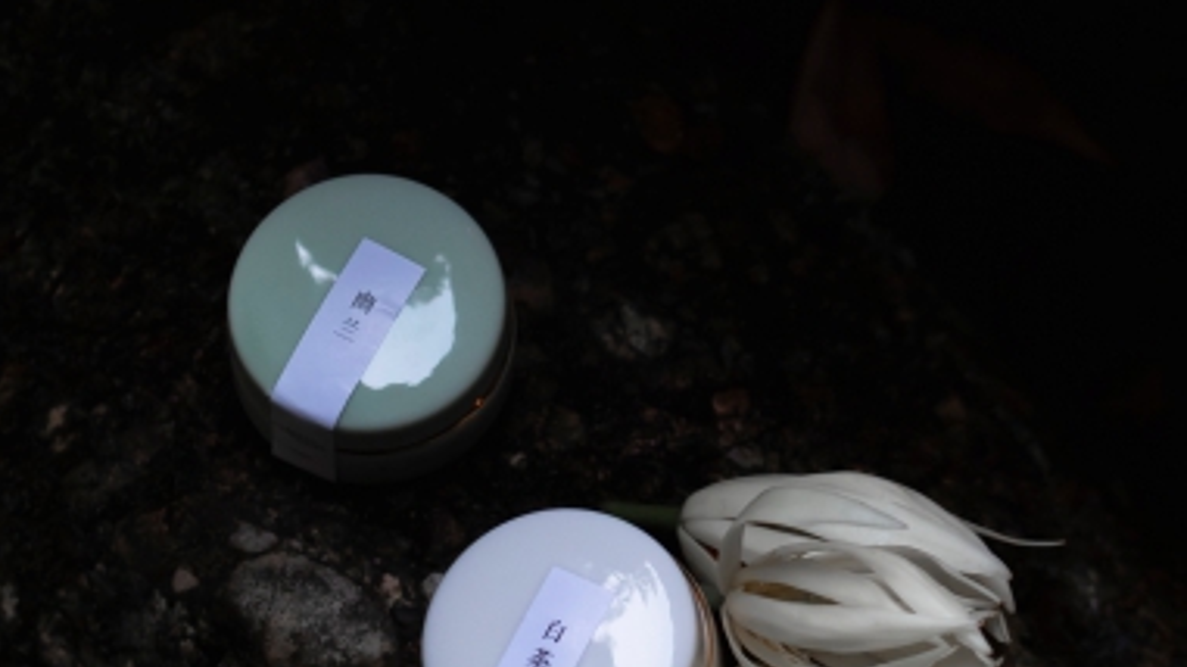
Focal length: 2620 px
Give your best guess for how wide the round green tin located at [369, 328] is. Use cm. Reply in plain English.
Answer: The real-world width of the round green tin located at [369, 328] is close to 4.2 cm.
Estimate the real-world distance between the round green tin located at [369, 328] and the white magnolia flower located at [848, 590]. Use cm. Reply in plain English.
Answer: The distance separating the round green tin located at [369, 328] and the white magnolia flower located at [848, 590] is roughly 8.7 cm.
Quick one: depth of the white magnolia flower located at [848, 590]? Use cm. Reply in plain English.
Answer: The camera sees the white magnolia flower located at [848, 590] at a depth of 35.2 cm.
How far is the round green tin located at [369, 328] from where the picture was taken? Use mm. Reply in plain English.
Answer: The estimated depth of the round green tin located at [369, 328] from the camera is 387 mm.
